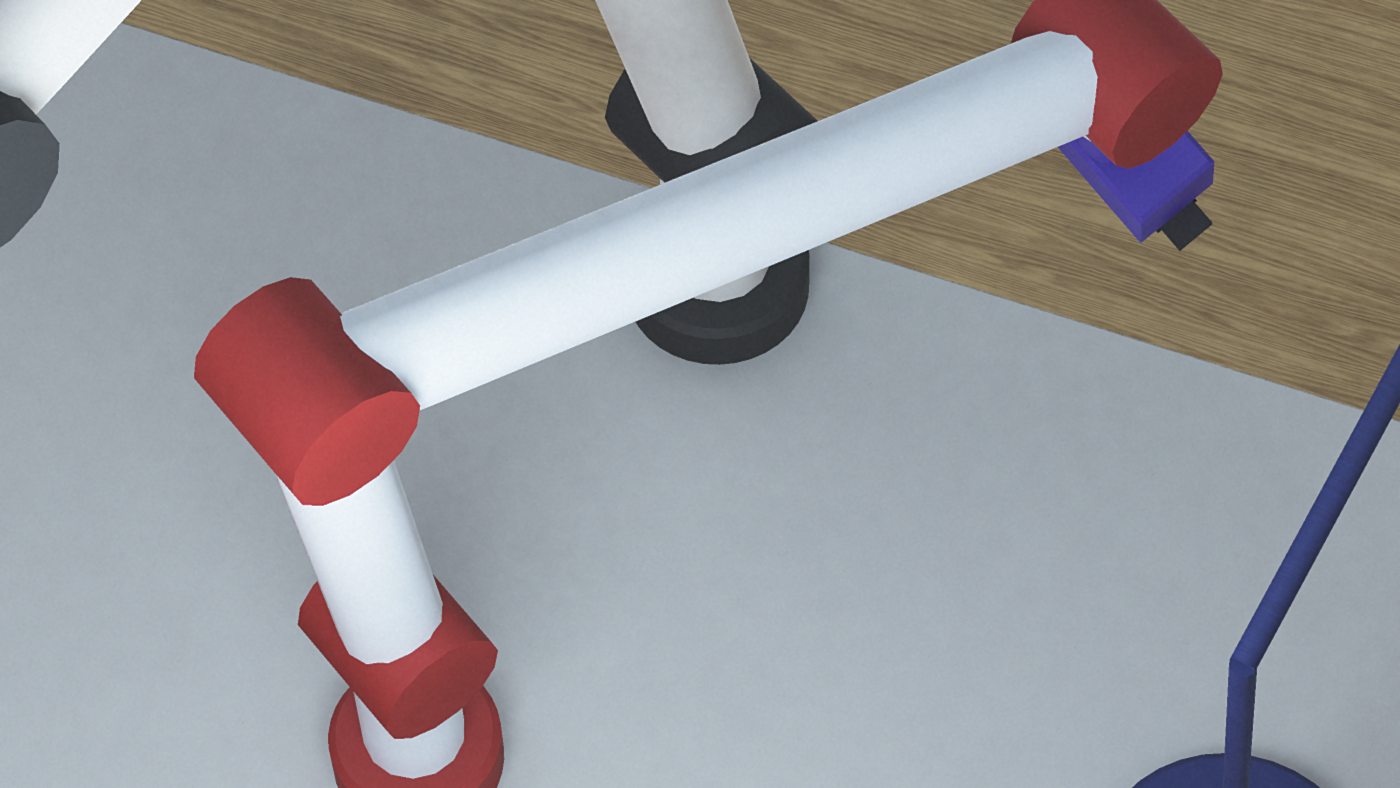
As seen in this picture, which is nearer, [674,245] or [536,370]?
[674,245]

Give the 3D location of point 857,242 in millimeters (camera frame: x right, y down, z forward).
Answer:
(119, -114, 3103)

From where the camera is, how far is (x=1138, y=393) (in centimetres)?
220.4

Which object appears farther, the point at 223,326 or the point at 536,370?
the point at 536,370

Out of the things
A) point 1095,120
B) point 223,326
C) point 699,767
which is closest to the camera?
point 223,326

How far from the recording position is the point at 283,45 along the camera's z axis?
3202 millimetres

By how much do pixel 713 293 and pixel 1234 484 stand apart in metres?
0.294

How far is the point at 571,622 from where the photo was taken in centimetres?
214.0

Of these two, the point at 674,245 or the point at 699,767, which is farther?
the point at 699,767

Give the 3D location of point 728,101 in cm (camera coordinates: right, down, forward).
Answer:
(1.4, -14.4, 202.8)

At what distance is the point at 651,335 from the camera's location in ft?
7.265

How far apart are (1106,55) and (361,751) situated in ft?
1.739

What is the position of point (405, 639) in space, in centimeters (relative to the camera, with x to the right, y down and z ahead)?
(-13.8, 11.5, 192.5)

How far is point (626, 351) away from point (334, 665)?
1.062 feet

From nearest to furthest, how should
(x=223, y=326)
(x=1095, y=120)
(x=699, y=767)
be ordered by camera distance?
(x=223, y=326) → (x=1095, y=120) → (x=699, y=767)

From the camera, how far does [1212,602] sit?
214.0cm

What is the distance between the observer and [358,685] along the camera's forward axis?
6.425 feet

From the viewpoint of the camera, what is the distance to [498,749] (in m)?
2.069

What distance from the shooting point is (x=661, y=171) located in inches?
82.25

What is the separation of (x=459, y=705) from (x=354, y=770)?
3.82 inches

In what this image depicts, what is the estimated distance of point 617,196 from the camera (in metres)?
2.272

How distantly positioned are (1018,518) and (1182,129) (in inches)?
13.22

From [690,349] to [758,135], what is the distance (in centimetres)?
18.4
